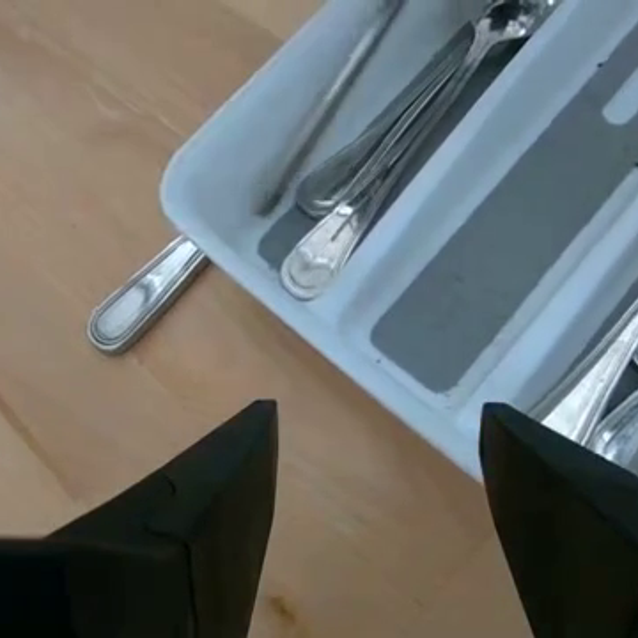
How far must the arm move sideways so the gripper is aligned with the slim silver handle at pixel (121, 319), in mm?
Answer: left: 88 mm
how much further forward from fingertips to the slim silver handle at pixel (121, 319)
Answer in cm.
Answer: ~10.7 cm
